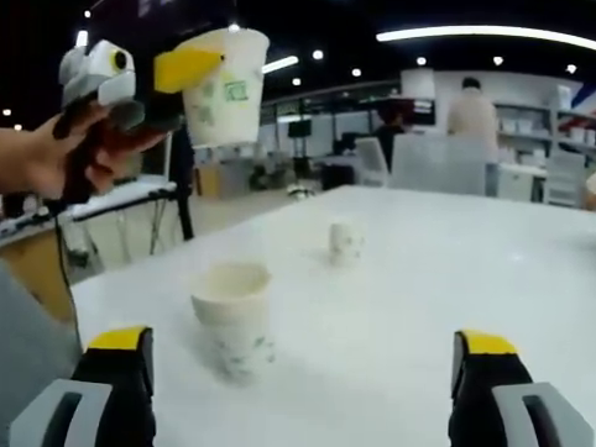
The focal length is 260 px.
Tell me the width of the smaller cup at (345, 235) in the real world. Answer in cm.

About 5.5 centimetres, judging by the image.

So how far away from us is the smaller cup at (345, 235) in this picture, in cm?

The depth is 42.3 centimetres.

